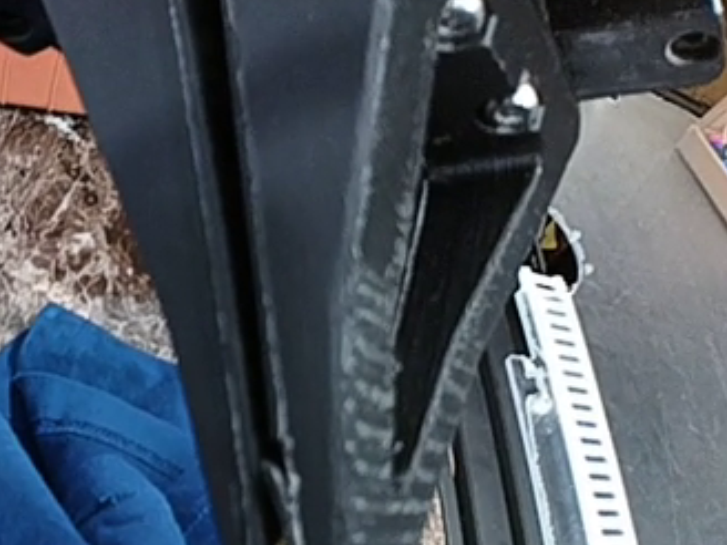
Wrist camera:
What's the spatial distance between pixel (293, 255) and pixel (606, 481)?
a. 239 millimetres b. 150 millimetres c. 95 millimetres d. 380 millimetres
d

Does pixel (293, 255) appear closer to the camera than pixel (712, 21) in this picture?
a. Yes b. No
a

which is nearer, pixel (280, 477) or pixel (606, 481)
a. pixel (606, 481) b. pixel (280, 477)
b

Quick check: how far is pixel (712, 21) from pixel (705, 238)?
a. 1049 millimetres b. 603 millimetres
b

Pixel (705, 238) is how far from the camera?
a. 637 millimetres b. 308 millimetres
a

